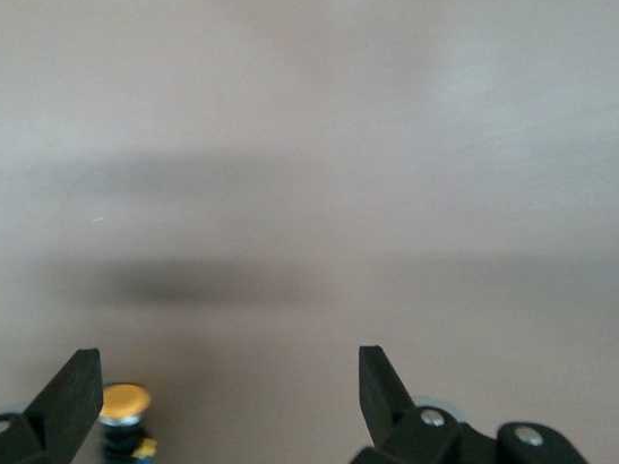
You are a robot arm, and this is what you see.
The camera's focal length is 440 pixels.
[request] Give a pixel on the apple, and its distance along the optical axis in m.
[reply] no apple in view
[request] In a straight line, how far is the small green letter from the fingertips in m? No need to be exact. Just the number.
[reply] not in view
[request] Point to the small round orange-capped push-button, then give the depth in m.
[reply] <126, 405>, 0.33 m
